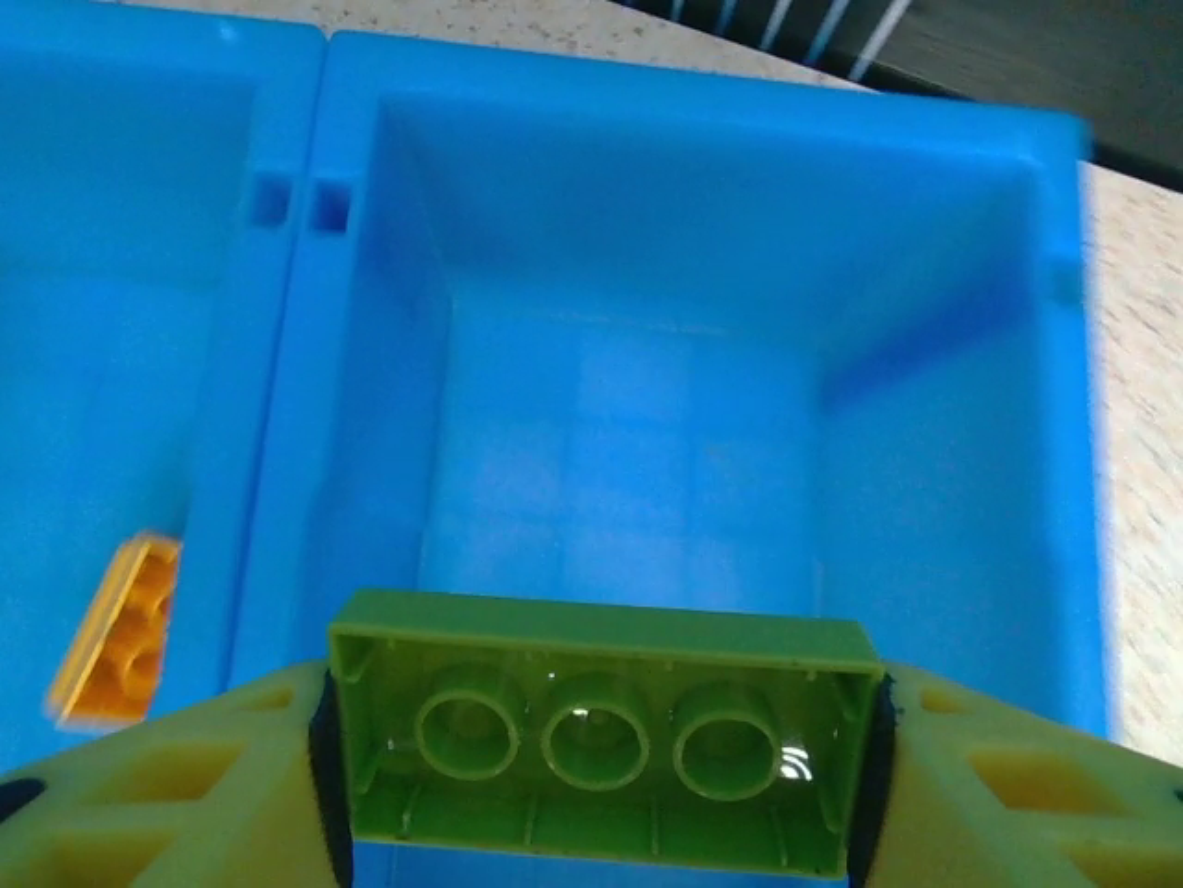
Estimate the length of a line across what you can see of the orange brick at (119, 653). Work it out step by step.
Physical size ≈ 5.2 cm
Opposite edges: (86, 725), (175, 538)
Size in the image = √((175 - 86)² + (725 - 538)²) = 207 px
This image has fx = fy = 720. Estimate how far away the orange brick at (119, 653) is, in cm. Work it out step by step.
Depth = focal length · physical size / size in the image = 720 · 5.2 / 207 = 18.1 cm
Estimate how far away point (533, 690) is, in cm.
8.4
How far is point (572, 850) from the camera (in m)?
0.085
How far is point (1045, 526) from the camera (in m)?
0.130
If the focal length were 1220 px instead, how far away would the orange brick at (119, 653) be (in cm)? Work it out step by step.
Depth = focal length · physical size / size in the image = 1220 · 5.2 / 207 = 30.6 cm
